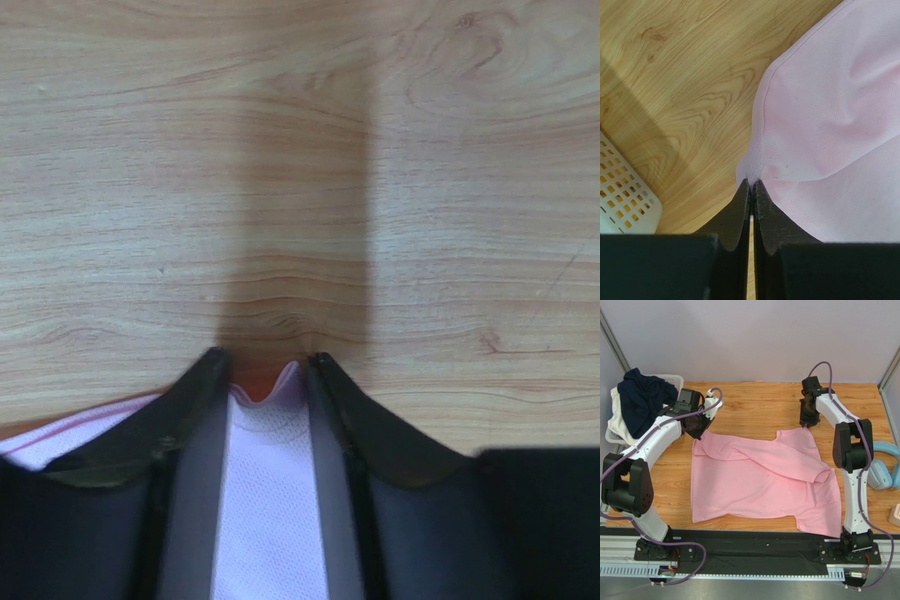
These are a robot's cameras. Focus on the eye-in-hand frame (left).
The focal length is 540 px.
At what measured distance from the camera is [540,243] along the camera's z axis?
5.41 inches

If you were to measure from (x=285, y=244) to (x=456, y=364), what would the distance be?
60 mm

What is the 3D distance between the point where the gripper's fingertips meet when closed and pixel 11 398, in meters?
0.078

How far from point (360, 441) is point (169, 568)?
0.109 feet

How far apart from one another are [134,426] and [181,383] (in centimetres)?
2.4

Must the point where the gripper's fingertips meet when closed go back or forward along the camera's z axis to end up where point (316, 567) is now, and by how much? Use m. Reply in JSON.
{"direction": "forward", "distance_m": 0.041}

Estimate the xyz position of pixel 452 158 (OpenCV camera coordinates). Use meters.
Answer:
(0.035, -0.033, 0.127)

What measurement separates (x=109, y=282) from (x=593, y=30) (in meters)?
0.126

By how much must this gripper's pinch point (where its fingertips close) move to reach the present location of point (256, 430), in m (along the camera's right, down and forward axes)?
(-0.004, 0.023, 0.013)

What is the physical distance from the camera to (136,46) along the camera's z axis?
0.114 m

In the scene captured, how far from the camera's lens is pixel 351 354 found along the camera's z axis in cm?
15.1

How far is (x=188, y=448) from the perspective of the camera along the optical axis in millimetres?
81

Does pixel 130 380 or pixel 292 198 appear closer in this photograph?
pixel 292 198

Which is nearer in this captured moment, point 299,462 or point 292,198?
point 292,198

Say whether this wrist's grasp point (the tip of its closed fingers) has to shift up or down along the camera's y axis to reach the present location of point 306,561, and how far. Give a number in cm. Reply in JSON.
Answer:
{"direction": "down", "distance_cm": 7.5}

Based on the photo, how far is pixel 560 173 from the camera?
13.0cm

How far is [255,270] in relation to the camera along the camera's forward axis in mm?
139

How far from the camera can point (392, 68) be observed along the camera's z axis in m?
0.118

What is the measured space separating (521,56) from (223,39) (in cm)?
6.4

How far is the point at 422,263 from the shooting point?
139mm

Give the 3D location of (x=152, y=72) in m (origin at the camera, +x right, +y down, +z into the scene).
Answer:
(-0.033, -0.050, 0.117)

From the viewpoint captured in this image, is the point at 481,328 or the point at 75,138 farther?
the point at 481,328

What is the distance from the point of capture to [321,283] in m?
0.141

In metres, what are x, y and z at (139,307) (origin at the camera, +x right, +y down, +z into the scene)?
(-0.043, 0.002, 0.143)

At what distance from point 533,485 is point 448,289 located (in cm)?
11.3
